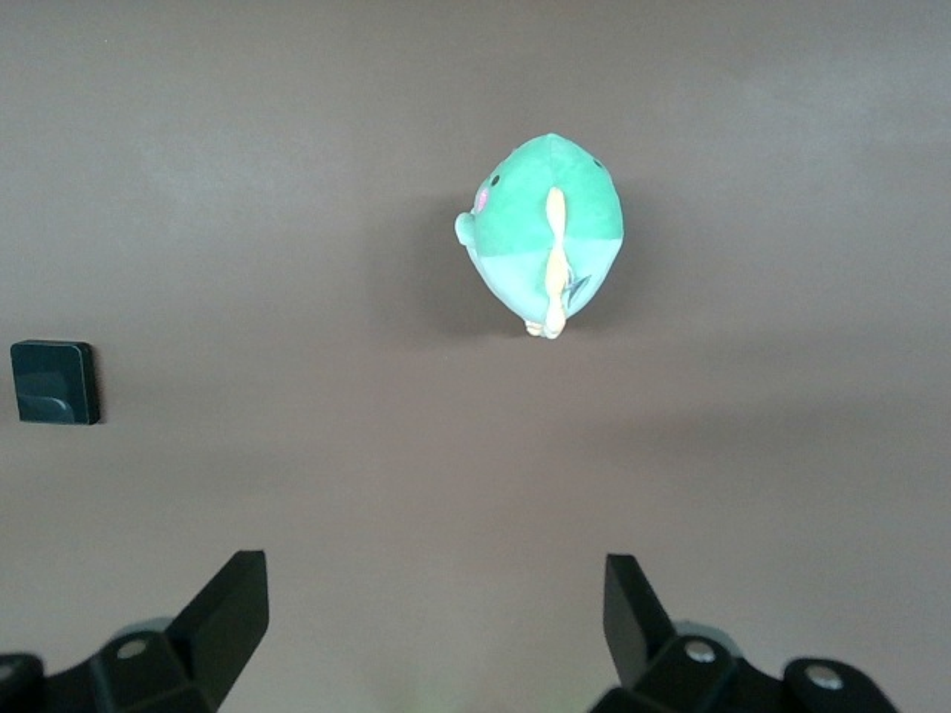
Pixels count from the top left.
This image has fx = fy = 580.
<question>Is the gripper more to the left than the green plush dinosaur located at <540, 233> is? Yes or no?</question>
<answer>yes</answer>
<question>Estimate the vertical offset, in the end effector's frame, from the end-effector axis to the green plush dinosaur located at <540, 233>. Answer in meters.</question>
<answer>up: 0.115</answer>
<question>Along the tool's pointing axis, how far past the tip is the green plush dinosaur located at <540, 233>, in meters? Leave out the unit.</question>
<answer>0.215</answer>
